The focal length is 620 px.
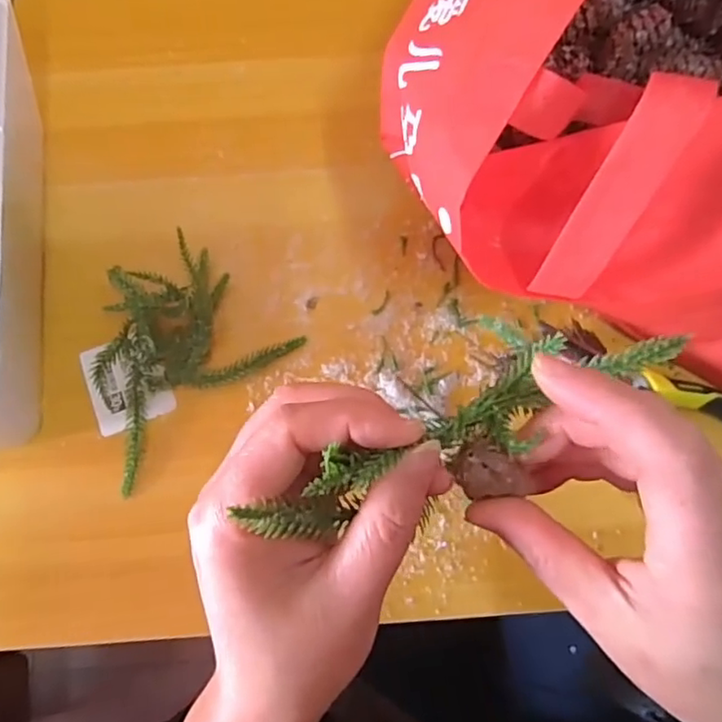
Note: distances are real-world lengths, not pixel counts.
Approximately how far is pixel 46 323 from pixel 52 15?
25.2cm

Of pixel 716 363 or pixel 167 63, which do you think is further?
pixel 167 63

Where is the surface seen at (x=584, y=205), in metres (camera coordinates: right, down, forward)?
(0.091, -0.063, 0.250)

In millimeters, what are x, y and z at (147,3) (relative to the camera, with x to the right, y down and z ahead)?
(-166, -278, 481)

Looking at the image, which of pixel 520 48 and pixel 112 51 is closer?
pixel 520 48

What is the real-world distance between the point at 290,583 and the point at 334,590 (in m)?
0.014

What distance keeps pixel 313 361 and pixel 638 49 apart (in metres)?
0.265

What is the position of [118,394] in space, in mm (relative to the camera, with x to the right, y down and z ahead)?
(-154, 21, 392)

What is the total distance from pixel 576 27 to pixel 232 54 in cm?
25.3

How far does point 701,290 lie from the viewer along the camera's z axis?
306 mm

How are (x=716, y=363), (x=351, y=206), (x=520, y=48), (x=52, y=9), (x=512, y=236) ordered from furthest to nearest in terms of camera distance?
(x=52, y=9) > (x=351, y=206) > (x=716, y=363) > (x=512, y=236) > (x=520, y=48)

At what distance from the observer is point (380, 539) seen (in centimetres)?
18.2

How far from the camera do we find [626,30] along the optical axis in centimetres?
34.8

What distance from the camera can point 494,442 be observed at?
0.651 feet

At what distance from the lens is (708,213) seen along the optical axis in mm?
274

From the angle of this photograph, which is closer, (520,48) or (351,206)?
(520,48)

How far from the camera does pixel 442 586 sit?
0.354m

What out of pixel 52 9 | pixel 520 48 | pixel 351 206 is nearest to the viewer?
pixel 520 48

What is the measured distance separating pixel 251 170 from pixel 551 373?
33.0cm

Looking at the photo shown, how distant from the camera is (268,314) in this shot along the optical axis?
40.2cm

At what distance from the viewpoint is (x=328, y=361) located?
0.394 m

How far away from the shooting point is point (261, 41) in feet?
1.552

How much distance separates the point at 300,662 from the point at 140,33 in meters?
0.473
